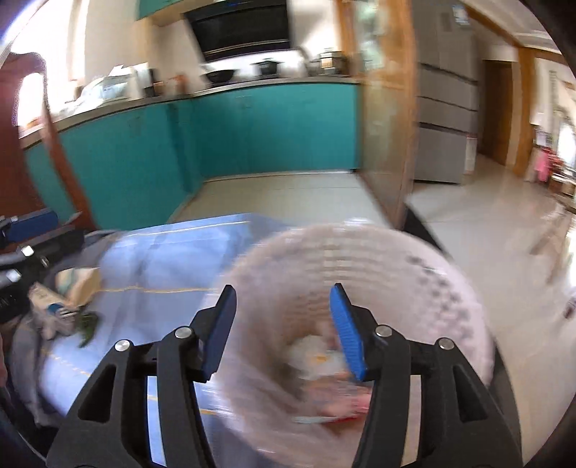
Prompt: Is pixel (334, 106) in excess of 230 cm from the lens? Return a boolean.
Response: false

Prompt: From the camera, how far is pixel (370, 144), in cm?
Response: 133.2 cm

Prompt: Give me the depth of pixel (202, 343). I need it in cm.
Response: 6.8 cm

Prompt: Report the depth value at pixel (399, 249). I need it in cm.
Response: 25.3 cm

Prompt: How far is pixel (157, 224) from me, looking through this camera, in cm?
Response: 109.9 cm

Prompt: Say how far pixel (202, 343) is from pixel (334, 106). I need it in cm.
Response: 171.1 cm

